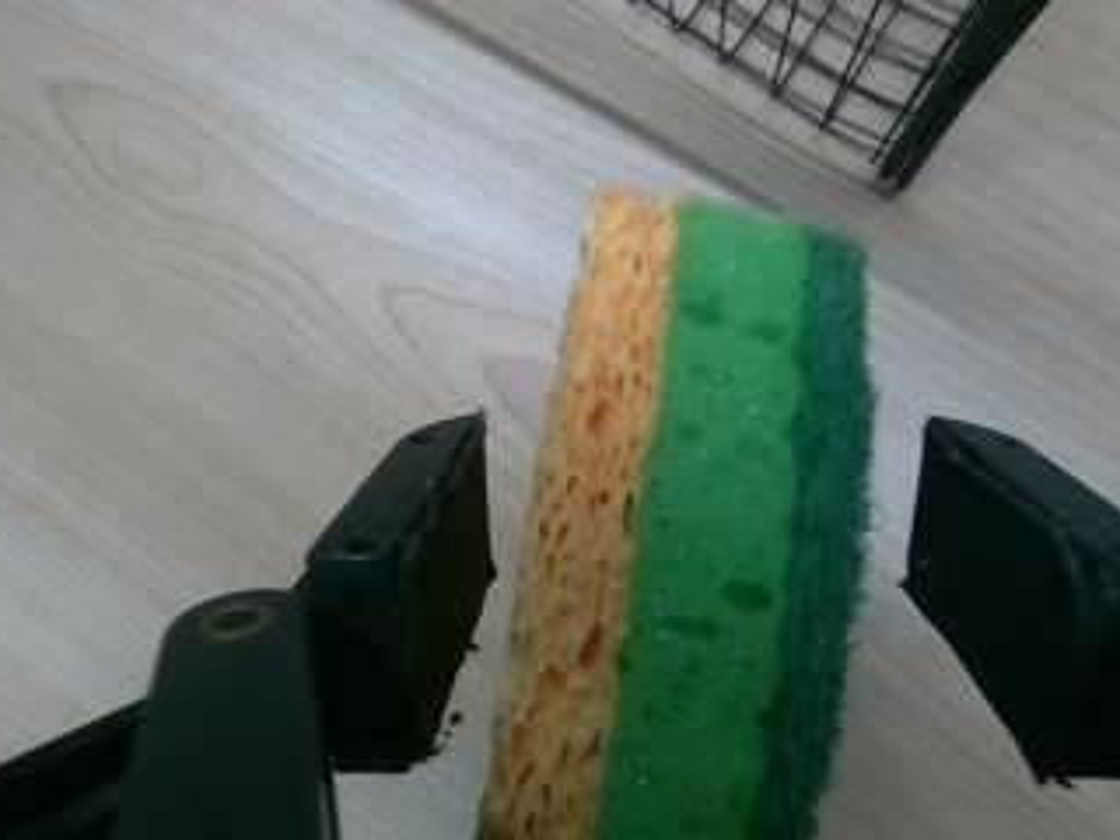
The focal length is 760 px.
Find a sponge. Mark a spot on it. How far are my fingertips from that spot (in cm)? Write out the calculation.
Where the fingertips would meet: at (695, 463), depth ≈ 11.2 cm
Sponge: at (666, 726), depth ≈ 5.8 cm
Forward = object depth - fingertip depth = 5.8 - 11.2 = -5.4 cm
Right of the fingertips ≈ -0.6 cm
Down from the fingertips ≈ 1.7 cm
Distance = √(forward² + right² + down²) = √((-5.4)² + (-0.6)² + 1.7²) = 5.7 cm
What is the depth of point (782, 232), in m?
0.069
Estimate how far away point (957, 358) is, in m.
0.161
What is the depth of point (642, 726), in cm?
5.9
